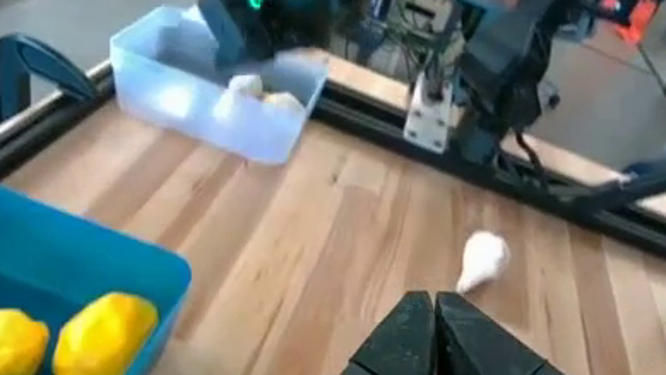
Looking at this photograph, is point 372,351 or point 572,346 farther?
point 572,346

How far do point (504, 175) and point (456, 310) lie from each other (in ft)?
1.843

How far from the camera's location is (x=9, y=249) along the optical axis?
364 millimetres

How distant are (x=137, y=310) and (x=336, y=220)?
0.221m

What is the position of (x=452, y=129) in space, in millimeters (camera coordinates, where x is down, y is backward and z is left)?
(-70, -669, -146)

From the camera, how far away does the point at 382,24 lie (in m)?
2.598

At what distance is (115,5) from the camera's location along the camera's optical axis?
2665mm

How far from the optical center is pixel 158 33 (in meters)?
0.598

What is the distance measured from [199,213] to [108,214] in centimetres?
6.8

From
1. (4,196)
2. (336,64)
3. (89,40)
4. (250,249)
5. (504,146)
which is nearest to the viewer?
(4,196)

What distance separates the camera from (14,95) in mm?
538

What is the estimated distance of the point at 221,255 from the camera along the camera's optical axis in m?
0.442

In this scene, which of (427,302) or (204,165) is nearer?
(427,302)

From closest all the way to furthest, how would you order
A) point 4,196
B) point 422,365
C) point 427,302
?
point 422,365, point 427,302, point 4,196

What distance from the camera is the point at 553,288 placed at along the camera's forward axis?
1.710 feet

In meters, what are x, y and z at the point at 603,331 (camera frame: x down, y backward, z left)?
(0.135, -0.491, -0.254)

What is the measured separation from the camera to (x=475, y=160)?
62.0 cm

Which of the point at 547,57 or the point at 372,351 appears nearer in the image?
the point at 372,351

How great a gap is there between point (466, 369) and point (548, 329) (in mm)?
448

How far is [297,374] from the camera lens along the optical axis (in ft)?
1.233

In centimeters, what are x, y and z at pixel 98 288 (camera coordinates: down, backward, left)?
(6.5, -36.3, 14.8)

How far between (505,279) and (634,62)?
13.122 feet

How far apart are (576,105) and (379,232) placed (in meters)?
2.843
